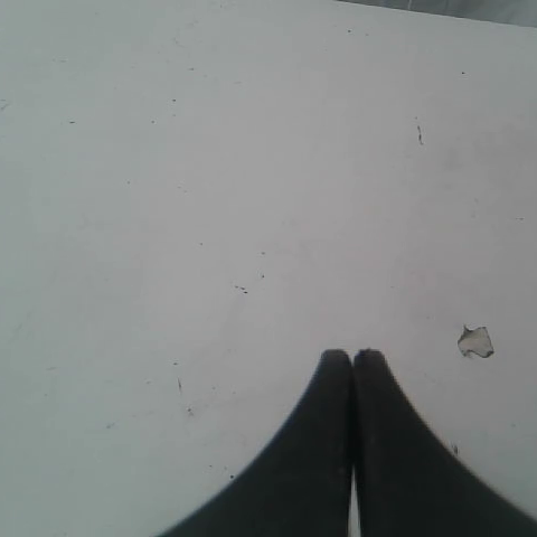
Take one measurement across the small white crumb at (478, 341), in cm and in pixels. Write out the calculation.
Real size ≈ 1.9 cm
Opposite edges: (458, 341), (491, 341)
Size in the image = 491 - 458 = 33 px
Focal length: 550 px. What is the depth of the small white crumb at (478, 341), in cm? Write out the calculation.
Depth = focal length × real size / size in the image = 550 × 1.9 / 33 = 31.7 cm
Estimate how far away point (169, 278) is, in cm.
31.2
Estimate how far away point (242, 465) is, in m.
0.242
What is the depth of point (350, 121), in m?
0.441
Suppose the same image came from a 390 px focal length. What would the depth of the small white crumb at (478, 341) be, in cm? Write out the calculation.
Depth = focal length × real size / size in the image = 390 × 1.9 / 33 = 22.5 cm
